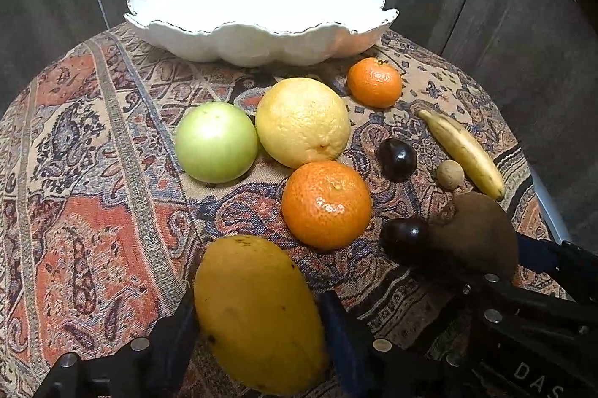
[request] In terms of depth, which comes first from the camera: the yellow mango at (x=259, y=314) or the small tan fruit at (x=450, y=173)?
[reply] the yellow mango
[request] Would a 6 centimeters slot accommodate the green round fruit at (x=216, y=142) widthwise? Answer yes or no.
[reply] yes
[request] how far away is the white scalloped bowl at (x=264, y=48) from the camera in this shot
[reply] about 15 centimeters
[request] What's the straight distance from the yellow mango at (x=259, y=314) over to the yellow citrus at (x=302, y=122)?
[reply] about 9 centimeters
